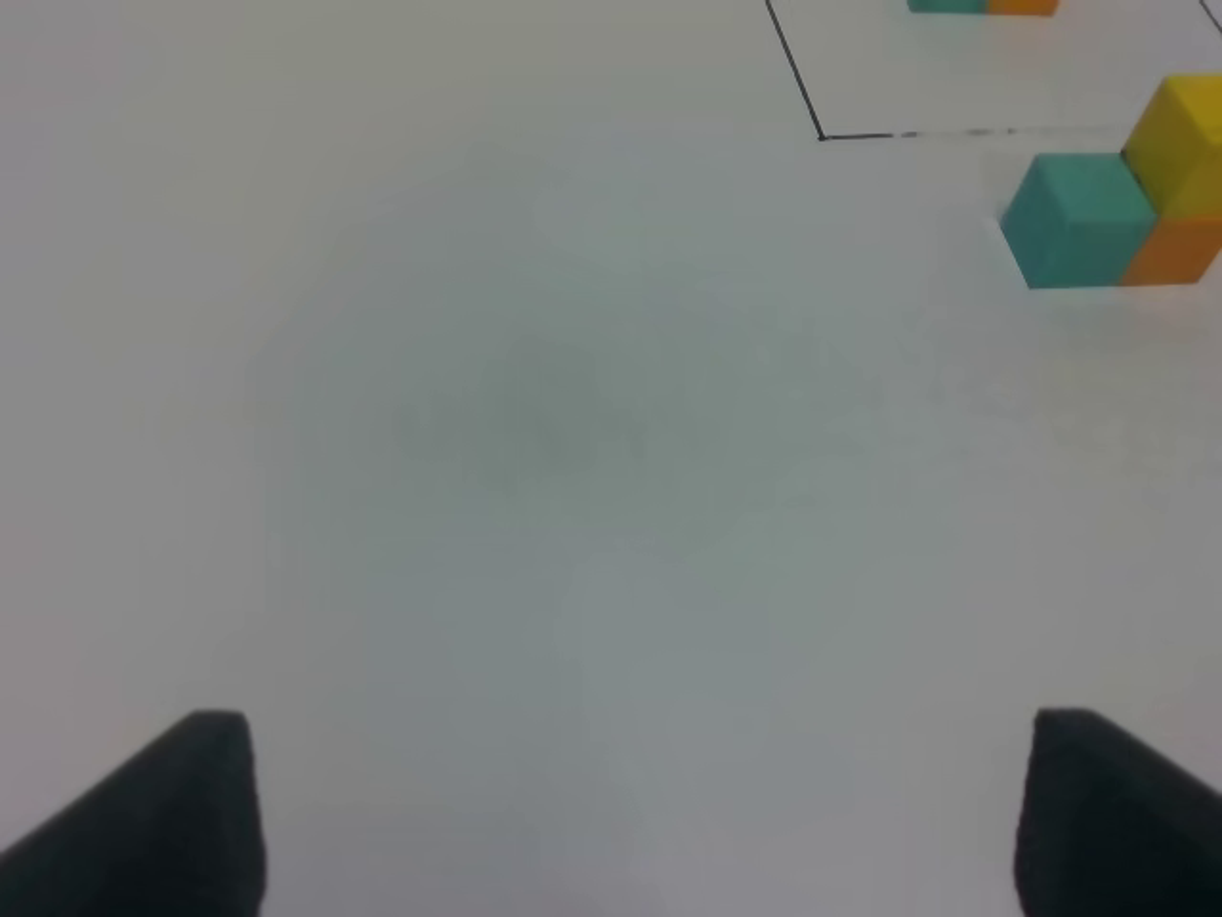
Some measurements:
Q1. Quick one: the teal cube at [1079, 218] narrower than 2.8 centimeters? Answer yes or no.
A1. No.

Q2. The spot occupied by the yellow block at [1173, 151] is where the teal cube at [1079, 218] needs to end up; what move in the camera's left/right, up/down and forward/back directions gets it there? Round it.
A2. 3 centimeters to the right, 2 centimeters up, 1 centimeter back.

